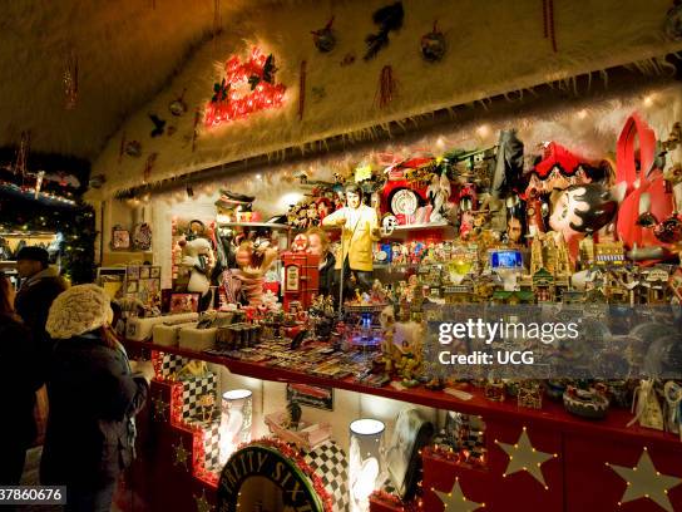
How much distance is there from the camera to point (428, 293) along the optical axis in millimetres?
1843

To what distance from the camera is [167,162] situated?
9.79ft

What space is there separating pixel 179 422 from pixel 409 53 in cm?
256

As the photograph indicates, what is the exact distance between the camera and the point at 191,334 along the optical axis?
2.23 meters

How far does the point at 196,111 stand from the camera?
2869mm

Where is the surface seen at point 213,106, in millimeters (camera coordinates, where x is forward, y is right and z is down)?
(2737, -965, -1142)

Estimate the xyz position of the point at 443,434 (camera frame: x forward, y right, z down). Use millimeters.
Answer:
(1500, 440, 766)

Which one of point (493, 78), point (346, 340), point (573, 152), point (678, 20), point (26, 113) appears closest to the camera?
point (678, 20)

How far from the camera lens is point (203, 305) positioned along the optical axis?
3.42m

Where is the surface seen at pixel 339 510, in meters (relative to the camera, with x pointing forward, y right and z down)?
(1.69, -0.01, 1.21)

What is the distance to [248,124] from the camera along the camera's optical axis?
245 centimetres

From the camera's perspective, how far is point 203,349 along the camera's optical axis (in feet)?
7.14

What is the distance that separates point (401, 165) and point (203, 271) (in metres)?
2.28

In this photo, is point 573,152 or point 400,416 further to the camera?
point 573,152

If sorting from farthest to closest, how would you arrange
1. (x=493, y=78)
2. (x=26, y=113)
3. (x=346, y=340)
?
1. (x=26, y=113)
2. (x=346, y=340)
3. (x=493, y=78)

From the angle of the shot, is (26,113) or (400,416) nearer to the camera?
(400,416)

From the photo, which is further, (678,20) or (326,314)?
(326,314)

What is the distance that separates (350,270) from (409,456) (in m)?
1.93

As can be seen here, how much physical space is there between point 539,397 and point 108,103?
157 inches

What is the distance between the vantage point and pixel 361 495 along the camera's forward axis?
64.6 inches

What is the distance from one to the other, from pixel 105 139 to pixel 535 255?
13.4ft

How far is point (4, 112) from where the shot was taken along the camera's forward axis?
10.1ft

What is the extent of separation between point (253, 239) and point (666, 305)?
390cm
